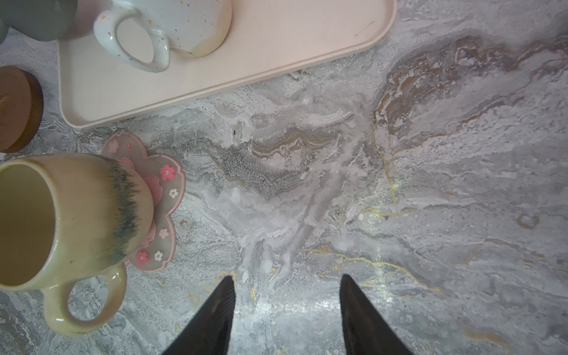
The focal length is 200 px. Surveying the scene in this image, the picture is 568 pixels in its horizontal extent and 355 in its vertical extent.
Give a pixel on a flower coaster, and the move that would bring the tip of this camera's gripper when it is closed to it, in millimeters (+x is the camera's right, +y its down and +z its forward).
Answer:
[167, 184], offset (-129, -38, 126)

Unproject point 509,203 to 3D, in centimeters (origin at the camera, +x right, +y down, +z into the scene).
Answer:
(18.1, 2.3, 16.1)

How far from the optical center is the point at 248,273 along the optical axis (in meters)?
0.198

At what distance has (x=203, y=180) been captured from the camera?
214mm

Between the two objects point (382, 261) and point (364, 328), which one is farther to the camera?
point (382, 261)

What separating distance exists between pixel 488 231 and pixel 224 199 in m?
0.233

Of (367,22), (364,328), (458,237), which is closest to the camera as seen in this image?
(364,328)

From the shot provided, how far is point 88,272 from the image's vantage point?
15.5 cm

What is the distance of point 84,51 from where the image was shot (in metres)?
0.254

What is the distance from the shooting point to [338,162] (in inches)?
7.41

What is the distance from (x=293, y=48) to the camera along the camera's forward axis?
0.661ft

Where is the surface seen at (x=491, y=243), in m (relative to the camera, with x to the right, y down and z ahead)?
(0.166, 0.053, 0.161)

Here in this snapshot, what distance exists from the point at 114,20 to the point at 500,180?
314mm

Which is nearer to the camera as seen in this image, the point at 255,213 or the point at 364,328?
the point at 364,328

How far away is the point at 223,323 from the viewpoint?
0.079 m

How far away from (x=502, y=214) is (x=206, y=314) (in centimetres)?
22.3

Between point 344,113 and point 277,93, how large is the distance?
0.069m

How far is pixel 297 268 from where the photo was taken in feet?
0.621
